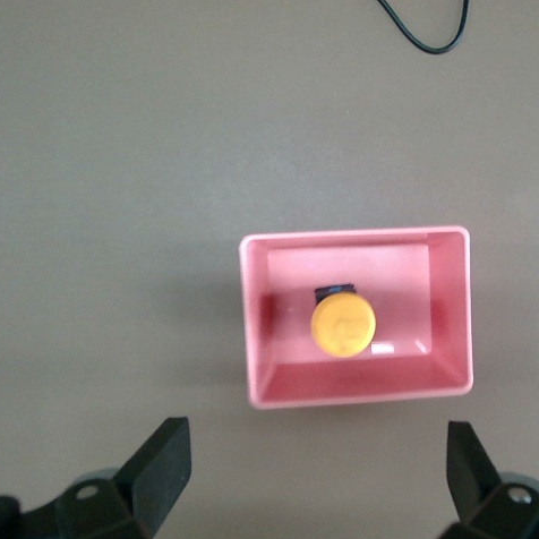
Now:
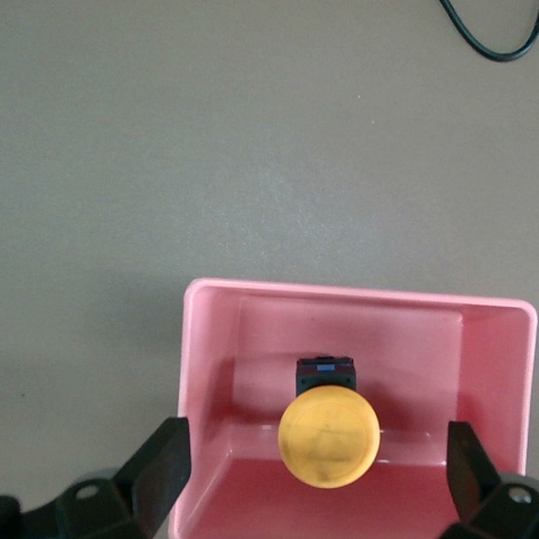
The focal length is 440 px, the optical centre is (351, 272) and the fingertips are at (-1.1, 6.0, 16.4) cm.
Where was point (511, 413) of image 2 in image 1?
[460, 308]
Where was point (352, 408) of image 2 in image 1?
[355, 304]
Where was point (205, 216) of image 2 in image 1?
[234, 196]
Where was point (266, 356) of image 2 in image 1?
[293, 290]
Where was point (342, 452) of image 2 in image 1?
[353, 332]
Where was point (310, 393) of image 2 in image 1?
[327, 299]
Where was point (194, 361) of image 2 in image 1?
[252, 290]
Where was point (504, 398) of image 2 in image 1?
[456, 298]
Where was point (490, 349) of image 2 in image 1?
[446, 265]
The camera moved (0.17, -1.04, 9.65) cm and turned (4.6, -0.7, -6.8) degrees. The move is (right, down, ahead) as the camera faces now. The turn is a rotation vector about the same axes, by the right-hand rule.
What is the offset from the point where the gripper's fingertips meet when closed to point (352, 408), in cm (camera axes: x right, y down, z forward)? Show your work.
In image 1: (355, 304)
Lens distortion: small
Without the rotation = (355, 304) rotated by (-4.6, 0.7, 6.8) degrees = (354, 340)
Shift in y = 340 − 408 = -68 px
Pixels from centre = 340 − 272 = 68 px
Depth = (focal length × move down − pixels from centre × move ahead) / shift = (440 × (-1.04) − 68 × 9.65) / (-68) = (-457.6 − 656.2) / (-68) = -1113.8 / (-68) = 16.4 cm
Right of the camera = (x − centre x) × depth / focal length = (352 − 351) × 16.4 / 440 = 0.0 cm
Down from the camera = (y − centre y) × depth / focal length = (408 − 272) × 16.4 / 440 = 5.1 cm
From the fingertips = (right, down, depth) − fingertips = (0.0, 5.1, 16.4) − (-1.1, 6.0, 16.4) = (1.1, -0.9, 0.0) cm
Between the fingers? yes
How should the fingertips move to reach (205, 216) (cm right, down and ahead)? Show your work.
In image 1: (234, 196)
Lens distortion: small
Without the rotation = (234, 196) rotated by (-4.6, 0.7, 6.8) degrees = (249, 219)
Shift in x = 249 − 205 = 44 px
Pixels from centre = 249 − 351 = -102 px
Depth = (focal length × move right − pixels from centre × move ahead) / shift = (440 × 0.17 − (-102) × 9.65) / 44 = (74.8 − (-984.3)) / 44 = 1059.1 / 44 = 24.1 cm
Right of the camera = (x − centre x) × depth / focal length = (205 − 351) × 24.1 / 440 = -8.0 cm
Down from the camera = (y − centre y) × depth / focal length = (216 − 272) × 24.1 / 440 = -3.1 cm
From the fingertips = (right, down, depth) − fingertips = (-8.0, -3.1, 24.1) − (-1.1, 6.0, 16.4) = (-6.9, -9.1, 7.7) cm
Between the fingers? no
